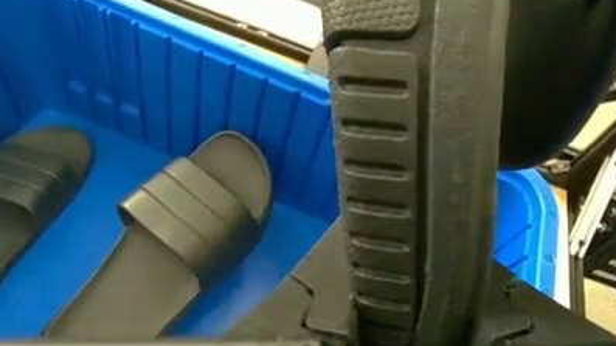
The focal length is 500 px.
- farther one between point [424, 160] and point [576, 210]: point [576, 210]
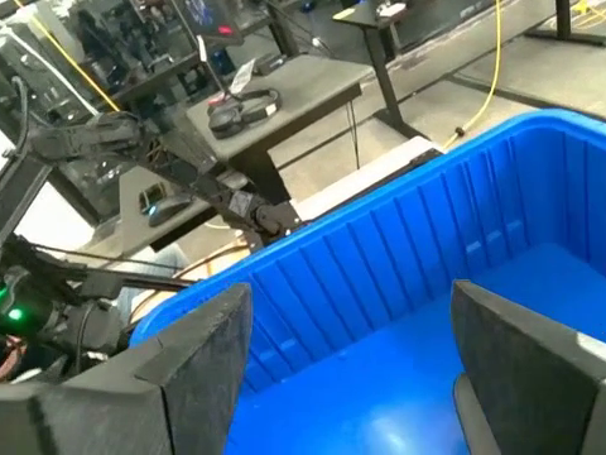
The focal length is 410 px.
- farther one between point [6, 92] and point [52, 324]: point [6, 92]
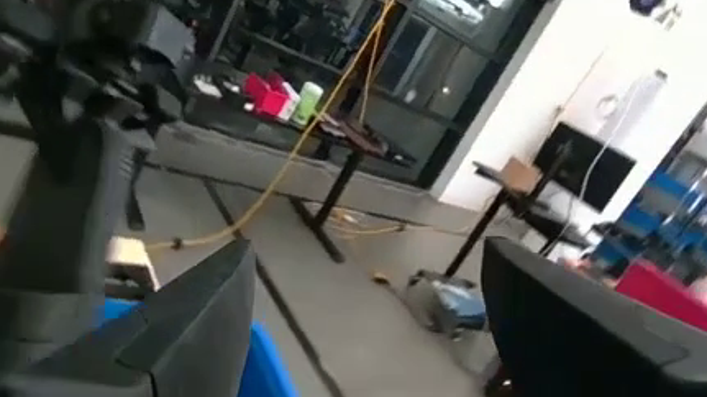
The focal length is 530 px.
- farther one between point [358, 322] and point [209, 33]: point [209, 33]
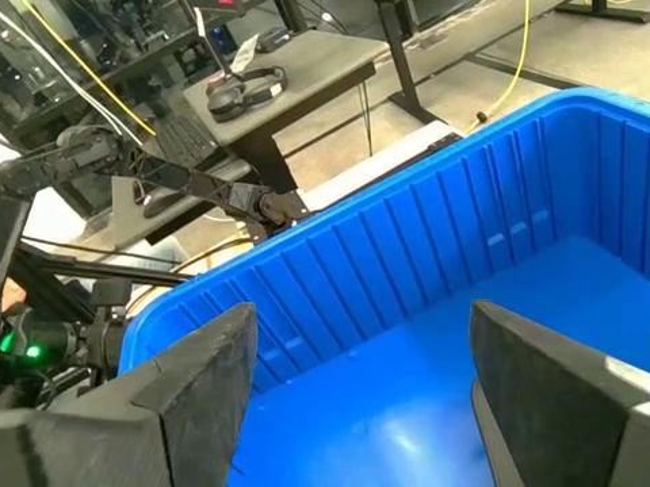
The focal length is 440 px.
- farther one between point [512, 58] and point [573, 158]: point [512, 58]
